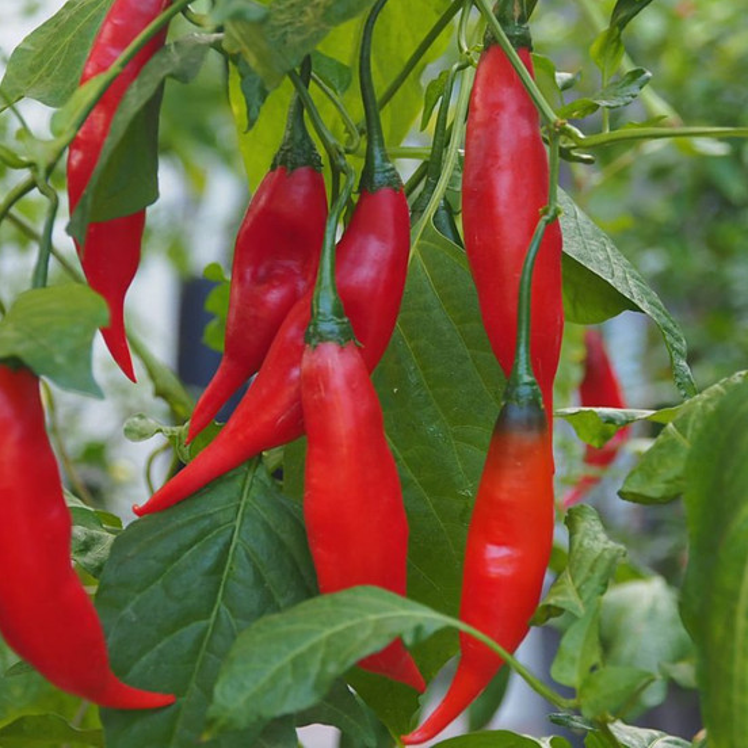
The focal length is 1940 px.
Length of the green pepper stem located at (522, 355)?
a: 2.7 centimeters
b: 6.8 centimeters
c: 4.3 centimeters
b
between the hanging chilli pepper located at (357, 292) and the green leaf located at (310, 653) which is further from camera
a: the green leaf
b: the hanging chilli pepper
b
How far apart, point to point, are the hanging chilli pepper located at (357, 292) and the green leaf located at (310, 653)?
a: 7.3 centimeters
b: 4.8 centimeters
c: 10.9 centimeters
c
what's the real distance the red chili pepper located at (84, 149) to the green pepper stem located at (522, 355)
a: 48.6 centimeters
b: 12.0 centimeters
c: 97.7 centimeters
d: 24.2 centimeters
b
